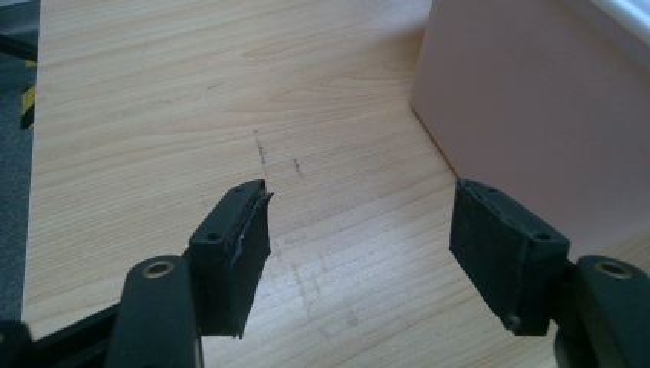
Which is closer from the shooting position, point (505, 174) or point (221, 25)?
point (505, 174)

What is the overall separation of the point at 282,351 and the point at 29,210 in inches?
7.15

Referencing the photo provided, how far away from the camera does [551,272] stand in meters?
0.070

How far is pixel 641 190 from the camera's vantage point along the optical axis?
11.8cm

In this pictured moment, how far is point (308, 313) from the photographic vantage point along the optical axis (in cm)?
17.6

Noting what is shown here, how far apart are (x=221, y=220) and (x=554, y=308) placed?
0.076 metres

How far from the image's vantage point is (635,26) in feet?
0.314

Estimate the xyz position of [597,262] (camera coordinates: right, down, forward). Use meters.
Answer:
(0.055, 0.016, 0.066)

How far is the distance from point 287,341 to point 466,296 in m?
0.099

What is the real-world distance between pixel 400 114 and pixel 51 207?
0.239m

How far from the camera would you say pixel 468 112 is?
0.611 feet

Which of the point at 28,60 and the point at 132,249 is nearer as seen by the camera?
the point at 132,249

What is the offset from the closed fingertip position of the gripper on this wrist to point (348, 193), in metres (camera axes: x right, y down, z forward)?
(0.005, 0.000, 0.097)

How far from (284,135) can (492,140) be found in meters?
0.130

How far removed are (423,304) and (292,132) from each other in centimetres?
13.8

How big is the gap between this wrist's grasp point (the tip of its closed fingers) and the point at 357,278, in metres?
0.086

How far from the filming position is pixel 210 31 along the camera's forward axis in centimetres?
28.6

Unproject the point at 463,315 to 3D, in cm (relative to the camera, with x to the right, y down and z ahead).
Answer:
(7.4, 7.0, 17.5)

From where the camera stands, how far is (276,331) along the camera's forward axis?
0.172m

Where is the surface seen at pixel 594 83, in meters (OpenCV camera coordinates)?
(0.096, -0.036, 0.117)

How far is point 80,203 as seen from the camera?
0.209m

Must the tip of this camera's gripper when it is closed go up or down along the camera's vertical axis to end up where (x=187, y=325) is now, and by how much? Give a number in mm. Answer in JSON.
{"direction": "down", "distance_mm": 17}

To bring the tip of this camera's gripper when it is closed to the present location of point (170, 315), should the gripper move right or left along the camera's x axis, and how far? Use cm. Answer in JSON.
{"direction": "left", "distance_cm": 3.7}

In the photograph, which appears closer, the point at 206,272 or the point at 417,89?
the point at 206,272

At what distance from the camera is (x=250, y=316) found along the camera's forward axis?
0.577 ft

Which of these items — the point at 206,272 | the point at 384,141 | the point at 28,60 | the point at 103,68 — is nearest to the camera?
the point at 206,272

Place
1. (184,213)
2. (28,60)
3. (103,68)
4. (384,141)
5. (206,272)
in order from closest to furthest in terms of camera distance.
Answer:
(206,272) → (184,213) → (384,141) → (103,68) → (28,60)
